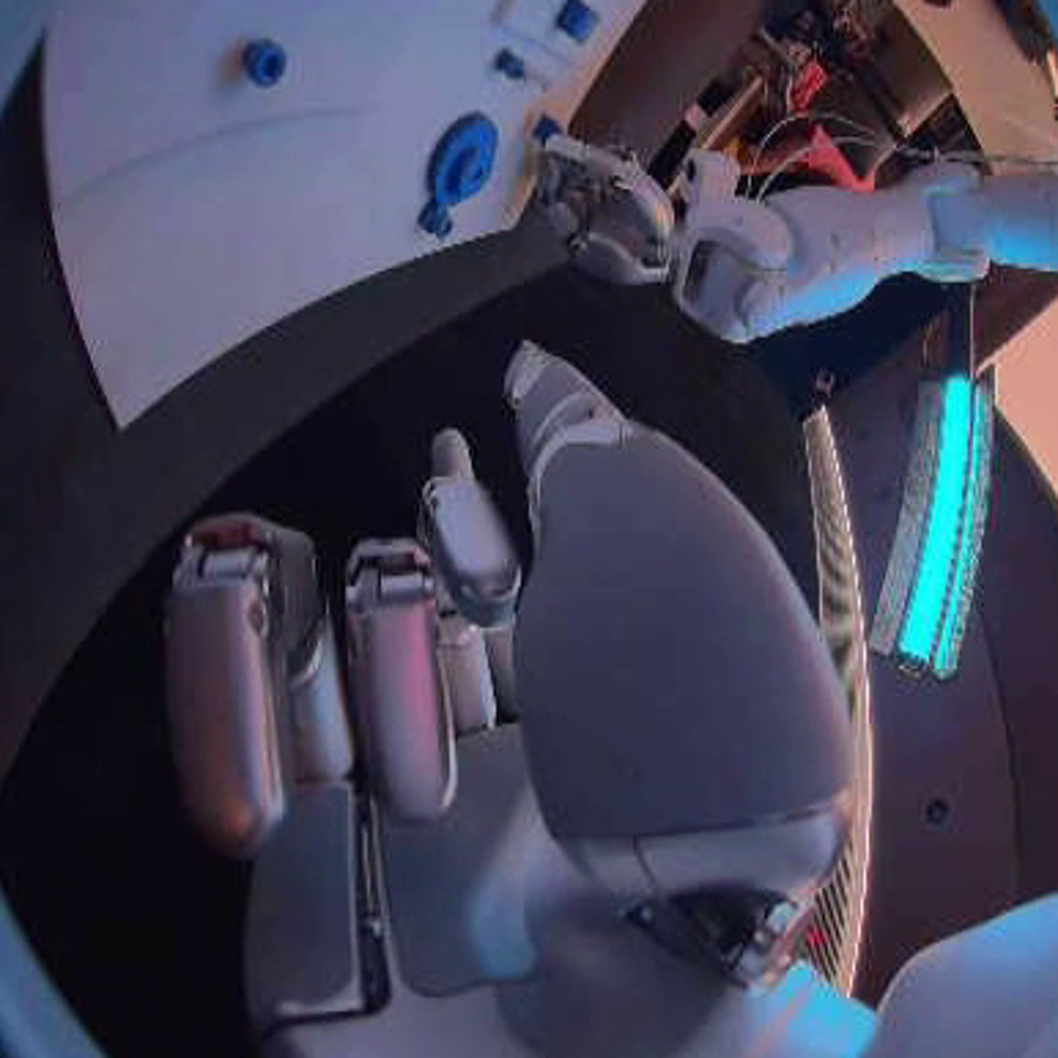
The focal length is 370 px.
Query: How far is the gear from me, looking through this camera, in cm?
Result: About 21 cm.
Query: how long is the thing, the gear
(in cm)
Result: About 8 cm.
